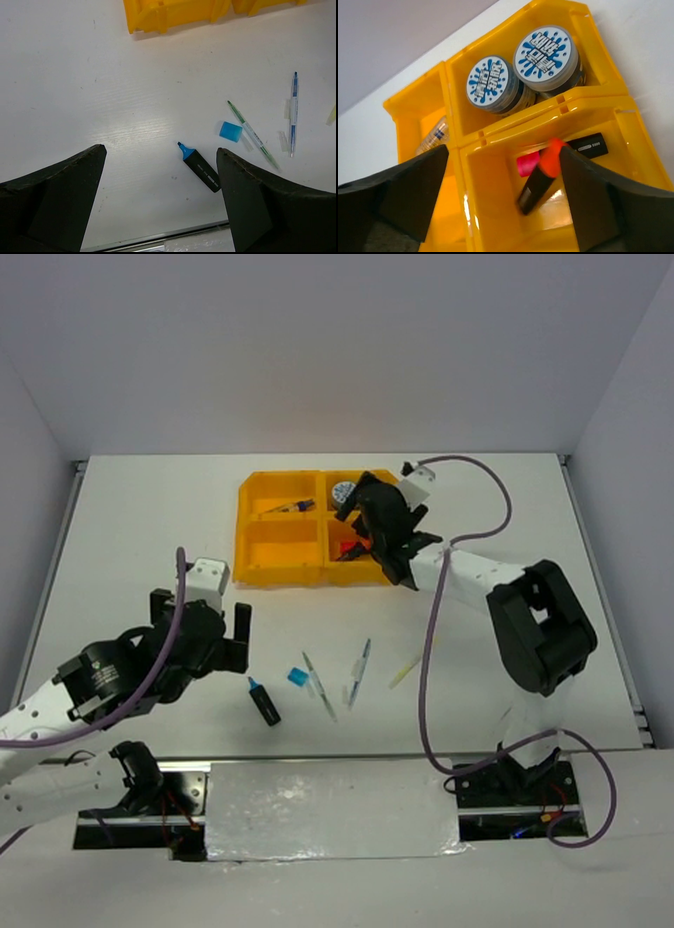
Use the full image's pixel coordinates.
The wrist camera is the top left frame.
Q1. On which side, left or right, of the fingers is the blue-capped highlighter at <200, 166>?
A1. right

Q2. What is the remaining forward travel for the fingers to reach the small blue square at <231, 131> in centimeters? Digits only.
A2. 12.6

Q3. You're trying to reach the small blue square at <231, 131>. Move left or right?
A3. right

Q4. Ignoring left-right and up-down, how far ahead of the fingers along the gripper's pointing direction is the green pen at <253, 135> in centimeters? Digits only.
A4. 12.5

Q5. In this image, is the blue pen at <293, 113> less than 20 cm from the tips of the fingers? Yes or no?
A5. no

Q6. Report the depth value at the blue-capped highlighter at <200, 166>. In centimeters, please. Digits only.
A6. 32.6

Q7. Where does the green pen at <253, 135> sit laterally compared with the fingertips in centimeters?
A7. right by 14.6

